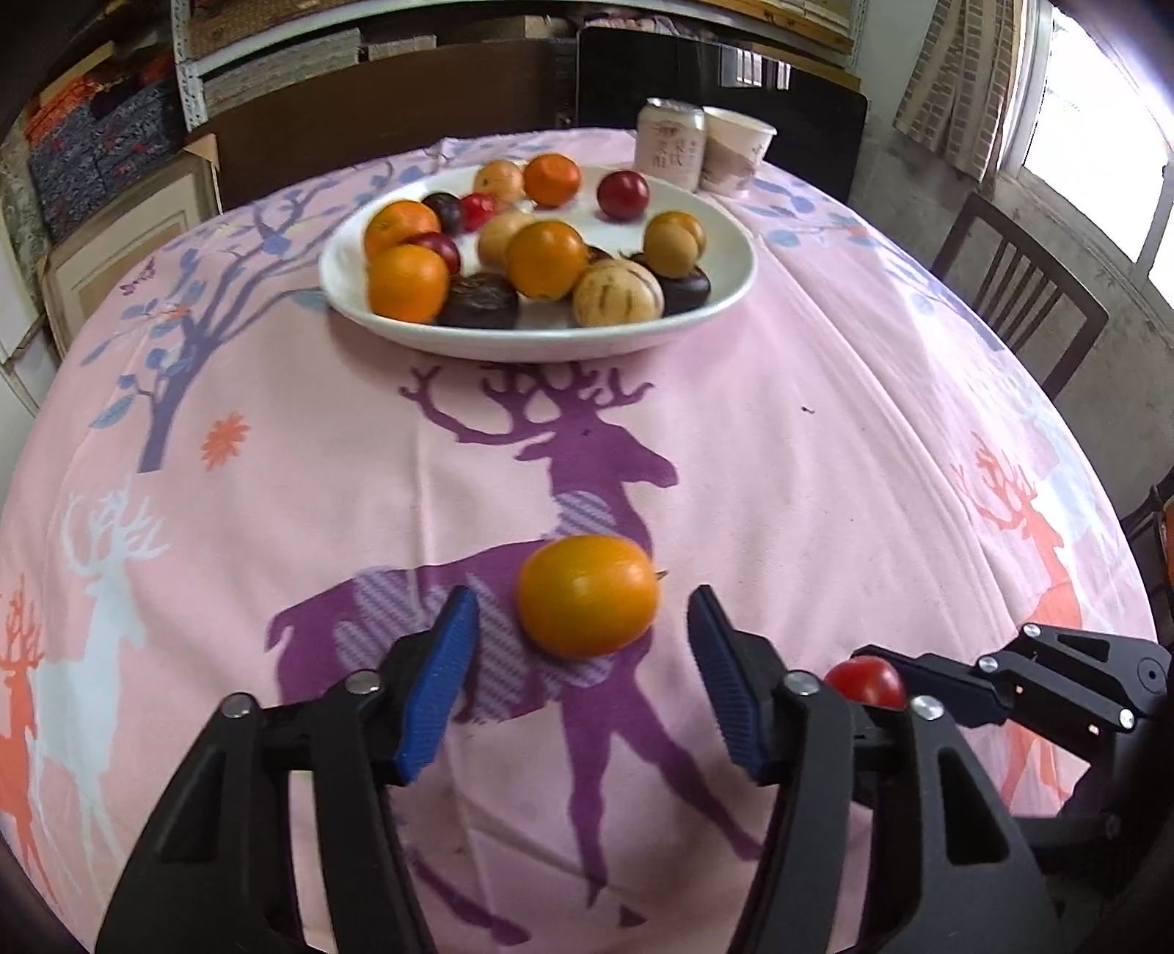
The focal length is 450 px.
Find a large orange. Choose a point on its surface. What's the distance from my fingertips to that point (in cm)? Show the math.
Where the fingertips would meet: pixel (580, 601), depth ≈ 13.1 cm
Large orange: pixel (585, 594), depth ≈ 11.7 cm
Ahead = object depth − fingertip depth = 11.7 − 13.1 = -1.4 cm
Right of the fingertips ≈ 0.1 cm
Down from the fingertips ≈ -0.6 cm
Distance = √(ahead² + right² + down²) = √((-1.4)² + 0.1² + (-0.6)²) = 1.5 cm
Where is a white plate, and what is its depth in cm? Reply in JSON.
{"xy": [540, 336], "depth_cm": 15.9}
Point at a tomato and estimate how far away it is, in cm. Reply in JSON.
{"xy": [870, 680], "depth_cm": 10.0}
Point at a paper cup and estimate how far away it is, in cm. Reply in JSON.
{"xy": [735, 137], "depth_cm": 30.5}
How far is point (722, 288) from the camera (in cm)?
22.1
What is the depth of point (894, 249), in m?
0.32
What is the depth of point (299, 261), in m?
0.26
